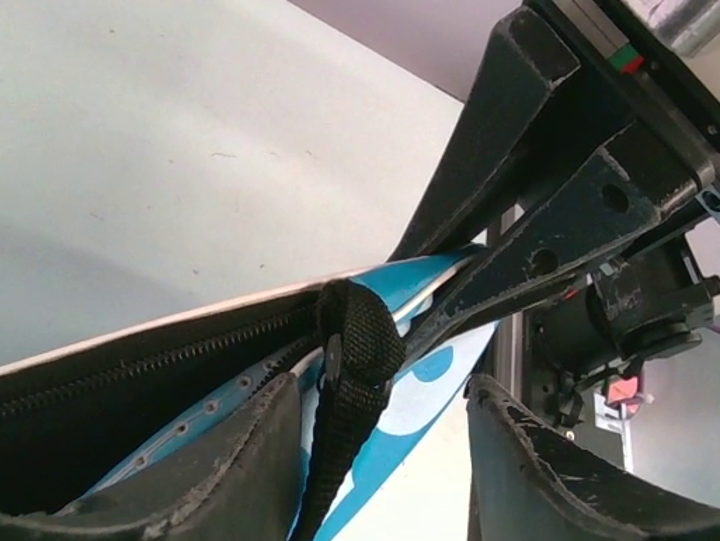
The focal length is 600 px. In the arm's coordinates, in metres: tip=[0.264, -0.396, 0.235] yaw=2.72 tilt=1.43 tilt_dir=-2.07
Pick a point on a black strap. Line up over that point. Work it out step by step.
Black strap: pixel (362, 343)
Spot straight below the gripper: (382, 386)
Error right in the picture ≈ -0.007 m
Error up in the picture ≈ 0.009 m
Picture right, in the arm's axes = (cos(yaw), sin(yaw)) = (cos(2.72), sin(2.72)) = (-0.912, 0.409)
Picture up, in the arm's axes = (-sin(yaw), cos(yaw)) = (-0.409, -0.912)
Move = error right × picture right + error up × picture up = -0.007 × (-0.912, 0.409) + 0.009 × (-0.409, -0.912) = (0.003, -0.011) m
Goal = tip + move = (0.264, -0.396) + (0.003, -0.011) = (0.267, -0.407) m
Length of the move = √(0.003² + (-0.011)²) = 0.011 m
Lined up before the move (within 0.02 m)? 0.011 < 0.02, so yes
